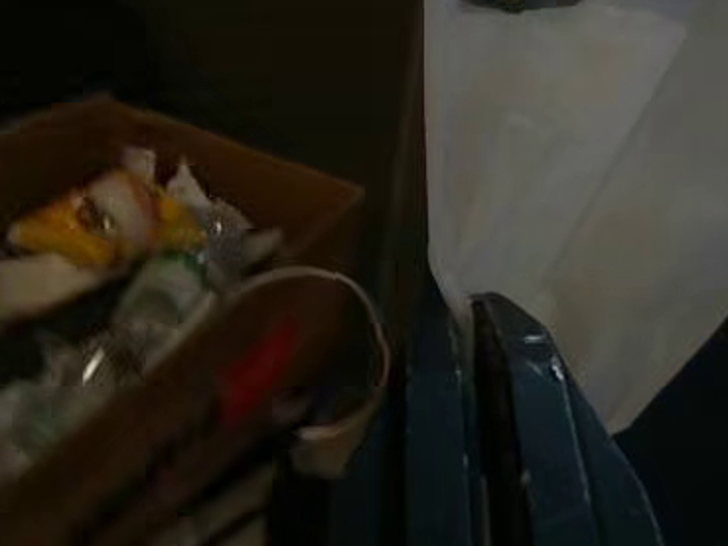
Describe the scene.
In a dim, blurry view, an open brown box on the left holds a jumble of crumpled, clear and yellow items. On the right, dark gripper jaws are next to a large, pale, sheet-like item. The background is mostly black.

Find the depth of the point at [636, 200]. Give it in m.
0.130

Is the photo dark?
Yes, it's very dim.

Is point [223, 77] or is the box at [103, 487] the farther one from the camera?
point [223, 77]

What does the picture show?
A dark gripper beside a pale sheet-like item, with an open brown box of mixed packaging-like items on the left.

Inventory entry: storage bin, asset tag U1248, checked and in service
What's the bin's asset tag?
The bin's asset tag is U1248.

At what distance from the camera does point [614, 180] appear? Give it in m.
0.129

